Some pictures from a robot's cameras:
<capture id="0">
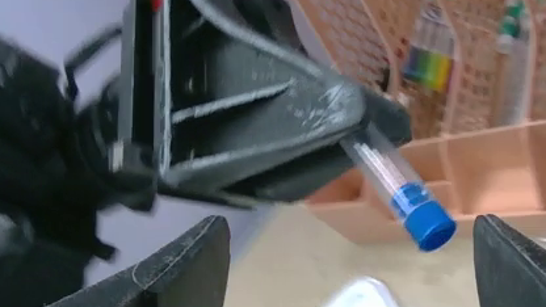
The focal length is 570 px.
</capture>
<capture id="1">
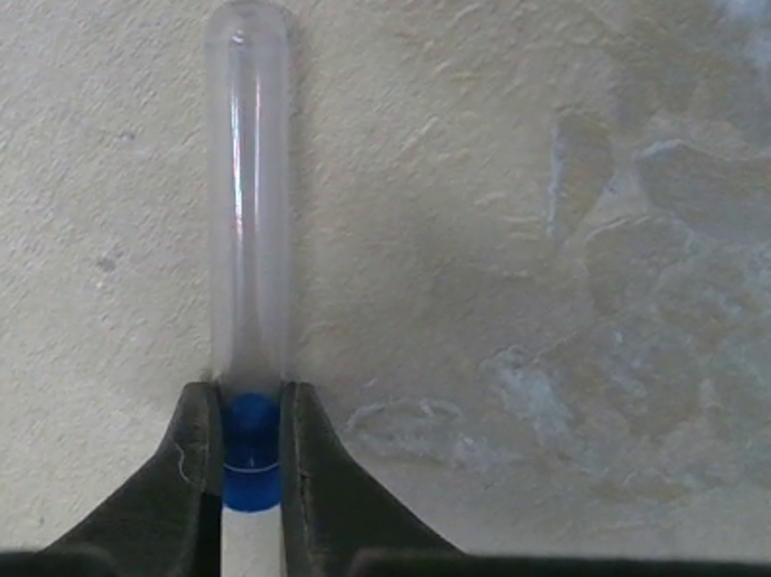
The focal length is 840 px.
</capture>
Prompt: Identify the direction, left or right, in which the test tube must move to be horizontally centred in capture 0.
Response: left

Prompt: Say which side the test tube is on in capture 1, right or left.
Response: left

